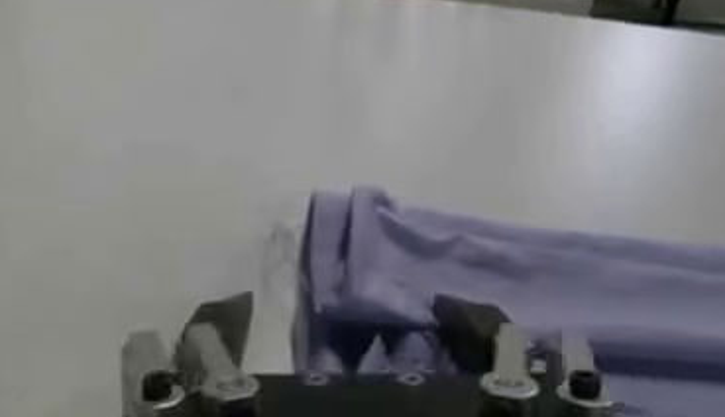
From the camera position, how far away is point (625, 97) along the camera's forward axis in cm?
43.9

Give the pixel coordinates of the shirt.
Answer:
(606, 309)

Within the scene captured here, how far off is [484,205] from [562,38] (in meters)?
0.269

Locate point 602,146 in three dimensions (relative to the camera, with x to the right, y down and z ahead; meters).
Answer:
(0.134, -0.036, 0.375)

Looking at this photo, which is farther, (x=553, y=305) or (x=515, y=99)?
(x=515, y=99)

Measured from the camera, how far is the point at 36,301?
222 mm

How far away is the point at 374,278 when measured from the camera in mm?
269

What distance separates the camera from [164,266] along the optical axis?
0.245 meters

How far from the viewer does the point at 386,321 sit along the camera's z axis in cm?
25.6

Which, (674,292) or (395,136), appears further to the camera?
(395,136)

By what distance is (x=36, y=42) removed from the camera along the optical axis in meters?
0.392

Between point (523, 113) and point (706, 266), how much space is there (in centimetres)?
14.7

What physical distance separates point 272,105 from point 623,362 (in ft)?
0.715

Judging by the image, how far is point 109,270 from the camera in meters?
0.240

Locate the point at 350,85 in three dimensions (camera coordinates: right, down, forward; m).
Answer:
(-0.008, -0.076, 0.398)

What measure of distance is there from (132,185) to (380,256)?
0.376 feet

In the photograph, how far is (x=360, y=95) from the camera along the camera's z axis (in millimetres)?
390

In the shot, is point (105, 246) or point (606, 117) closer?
point (105, 246)
